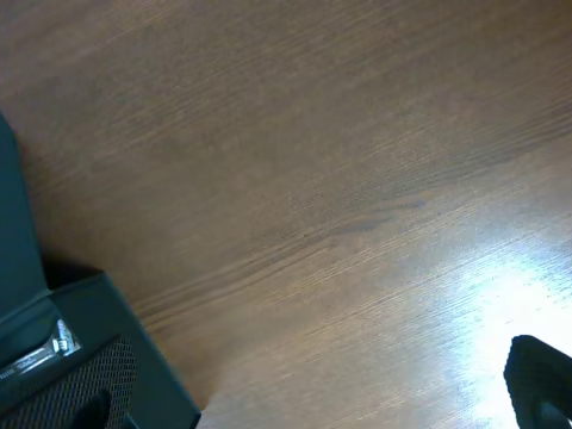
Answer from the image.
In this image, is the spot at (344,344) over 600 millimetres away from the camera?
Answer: no
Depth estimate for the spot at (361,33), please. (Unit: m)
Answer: Its depth is about 0.368 metres.
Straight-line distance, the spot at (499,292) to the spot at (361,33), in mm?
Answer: Close to 294 millimetres.
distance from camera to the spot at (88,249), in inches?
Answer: The depth is 16.0 inches.
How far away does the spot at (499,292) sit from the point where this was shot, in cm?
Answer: 37.7 centimetres, roughly.
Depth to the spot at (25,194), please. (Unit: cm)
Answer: The spot at (25,194) sits about 37.1 centimetres away.
